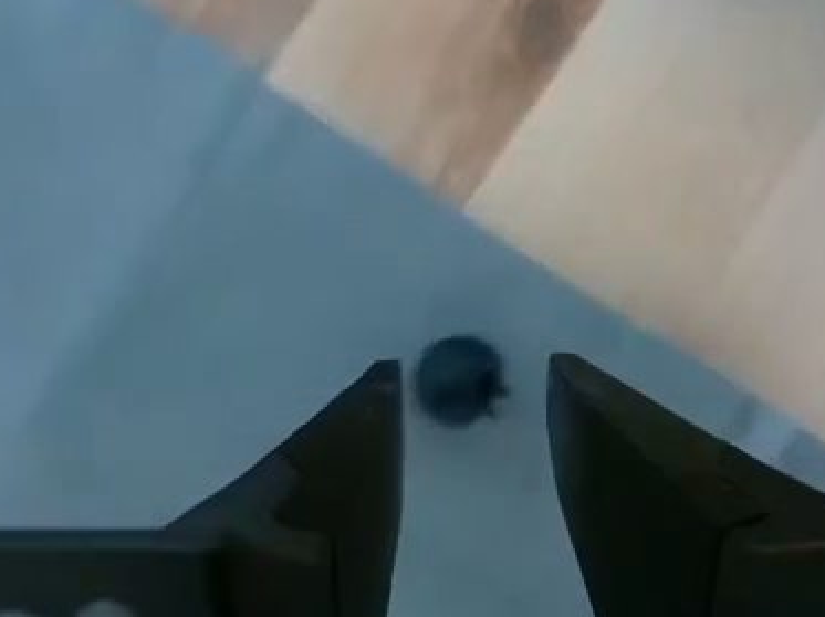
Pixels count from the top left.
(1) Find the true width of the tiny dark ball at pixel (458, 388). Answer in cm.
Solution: 1.6 cm
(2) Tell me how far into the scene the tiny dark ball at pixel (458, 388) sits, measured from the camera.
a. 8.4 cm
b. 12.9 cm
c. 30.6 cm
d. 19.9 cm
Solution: b
